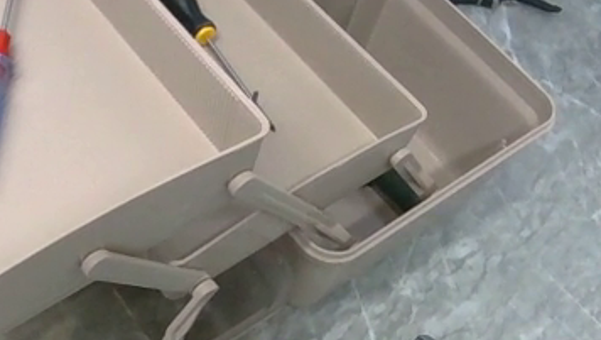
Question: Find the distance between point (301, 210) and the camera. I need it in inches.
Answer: I'd say 14.6 in.

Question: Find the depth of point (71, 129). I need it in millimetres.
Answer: Point (71, 129) sits about 323 mm away.

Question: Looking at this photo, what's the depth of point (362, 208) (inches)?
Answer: That's 22.2 in.

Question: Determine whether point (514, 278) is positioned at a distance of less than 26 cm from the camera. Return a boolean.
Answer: False

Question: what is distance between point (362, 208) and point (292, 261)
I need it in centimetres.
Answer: roughly 14.2 cm

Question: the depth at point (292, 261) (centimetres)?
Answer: About 43.4 cm from the camera.

